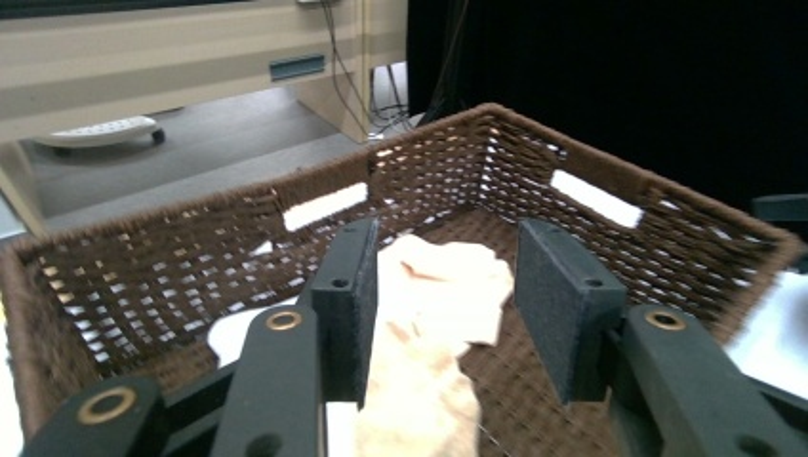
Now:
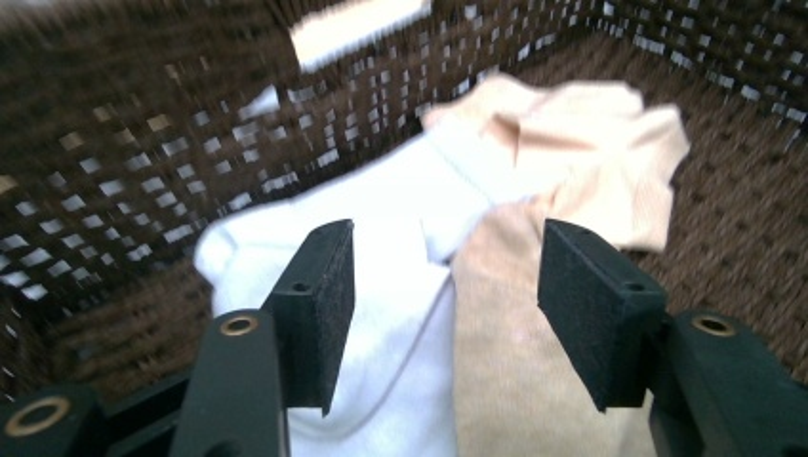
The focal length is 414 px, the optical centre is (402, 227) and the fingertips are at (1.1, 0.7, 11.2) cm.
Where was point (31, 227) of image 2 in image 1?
[119, 313]
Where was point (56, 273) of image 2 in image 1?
[118, 344]
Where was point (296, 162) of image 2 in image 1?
[275, 283]
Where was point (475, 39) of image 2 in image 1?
[392, 215]
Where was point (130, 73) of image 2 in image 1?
[199, 233]
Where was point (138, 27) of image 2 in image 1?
[209, 213]
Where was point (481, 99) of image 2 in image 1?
[396, 248]
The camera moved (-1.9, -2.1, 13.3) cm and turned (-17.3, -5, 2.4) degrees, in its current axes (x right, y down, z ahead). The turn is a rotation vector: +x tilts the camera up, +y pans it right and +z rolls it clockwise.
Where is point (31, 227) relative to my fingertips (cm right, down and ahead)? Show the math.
In image 1: (119, 313)
Lens distortion: small
Without the rotation = (119, 313) rotated by (17.3, 5, -2.4) degrees = (175, 196)
Shift in x = 175 - 31 = 144 px
Pixels from centre = 175 - 402 = -227 px
Depth = (focal length · move right - pixels from centre · move ahead) / shift = (414 · (-1.9) - (-227) · 13.3) / 144 = (-786.6 - (-3019.1)) / 144 = 2232.5 / 144 = 15.5 cm
Right of the camera ≈ -14.1 cm
Down from the camera ≈ 0.0 cm
From the fingertips = (right, down, depth) - fingertips = (-14.1, 0.0, 15.5) - (1.1, 0.7, 11.2) = (-15.2, -0.7, 4.3) cm
Would closing now pinch that exact spot? no
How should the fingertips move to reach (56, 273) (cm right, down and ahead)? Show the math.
In image 1: (118, 344)
Lens distortion: small
Without the rotation = (118, 344) rotated by (17.3, 5, -2.4) degrees = (180, 223)
Shift in x = 180 - 56 = 124 px
Pixels from centre = 180 - 402 = -222 px
Depth = (focal length · move right - pixels from centre · move ahead) / shift = (414 · (-1.9) - (-222) · 13.3) / 124 = (-786.6 - (-2952.6)) / 124 = 2166 / 124 = 17.5 cm
Right of the camera ≈ -14.8 cm
Down from the camera ≈ 1.9 cm
From the fingertips = (right, down, depth) - fingertips = (-14.8, 1.9, 17.5) - (1.1, 0.7, 11.2) = (-15.9, 1.2, 6.3) cm
Would closing now pinch that exact spot? no
